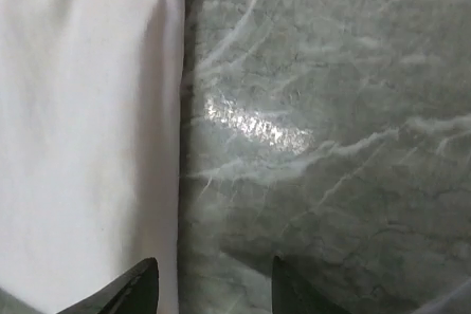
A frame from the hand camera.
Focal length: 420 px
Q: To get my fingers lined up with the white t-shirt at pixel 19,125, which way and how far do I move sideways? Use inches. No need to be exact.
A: 3 inches to the left
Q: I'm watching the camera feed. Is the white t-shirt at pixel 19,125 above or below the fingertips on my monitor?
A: above
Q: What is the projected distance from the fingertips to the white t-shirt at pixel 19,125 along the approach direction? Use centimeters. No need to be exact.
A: 6 centimeters
